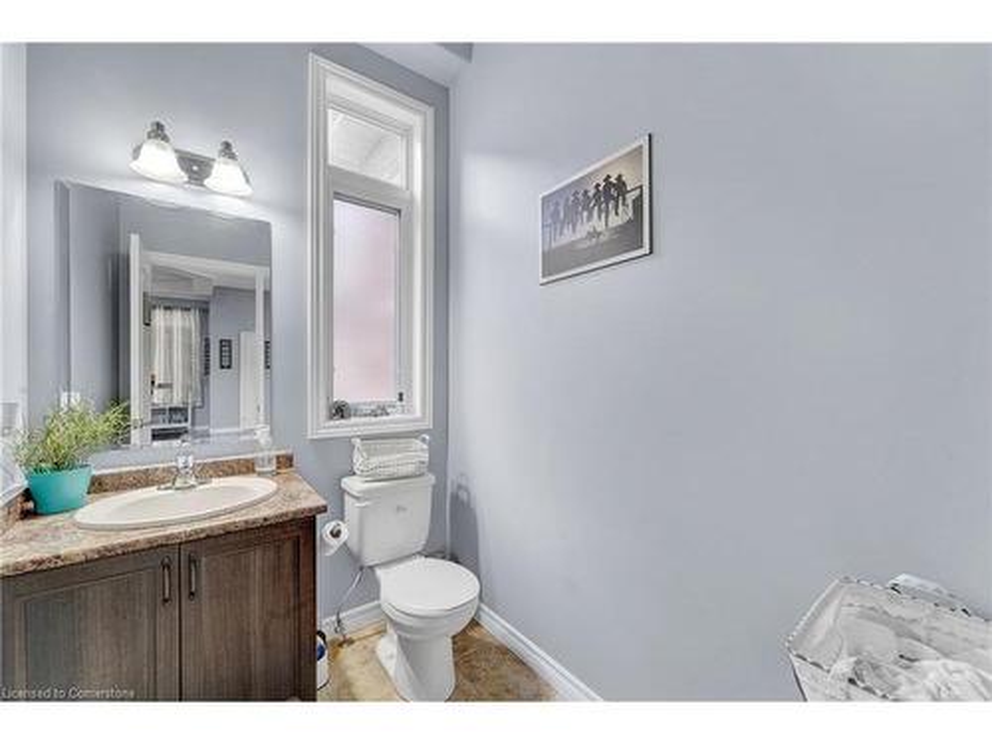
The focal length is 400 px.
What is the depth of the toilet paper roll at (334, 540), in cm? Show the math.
Edge pixels: (334, 519), (334, 554)
Physical size ~ 13.9 cm
Size in pixels = 554 - 519 = 35 px
Depth = focal length * physical size / size in pixels = 400 * 13.9 / 35 = 158.9 cm
